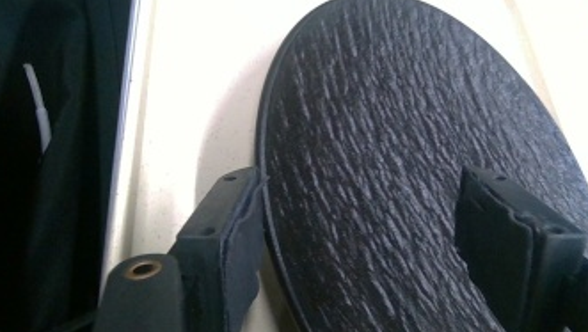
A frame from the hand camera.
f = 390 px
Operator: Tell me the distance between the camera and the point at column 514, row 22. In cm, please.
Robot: 28.7
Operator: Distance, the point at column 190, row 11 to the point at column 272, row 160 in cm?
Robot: 6.9
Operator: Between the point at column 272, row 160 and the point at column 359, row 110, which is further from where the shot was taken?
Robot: point at column 359, row 110
